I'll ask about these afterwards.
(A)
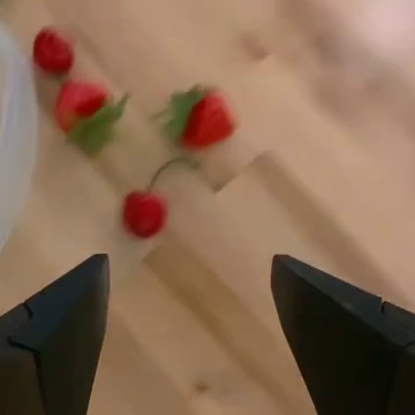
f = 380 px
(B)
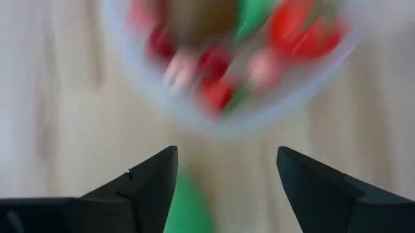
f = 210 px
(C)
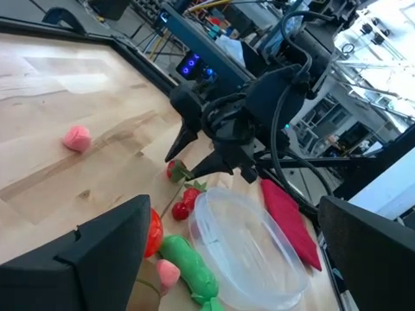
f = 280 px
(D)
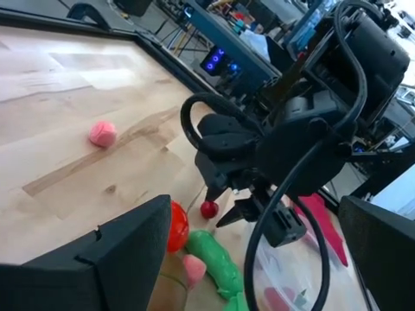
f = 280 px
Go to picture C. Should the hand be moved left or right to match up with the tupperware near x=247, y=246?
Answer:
right
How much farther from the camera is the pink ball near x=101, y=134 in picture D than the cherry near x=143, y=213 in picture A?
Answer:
170 mm
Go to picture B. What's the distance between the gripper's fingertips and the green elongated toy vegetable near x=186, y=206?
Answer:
roughly 130 mm
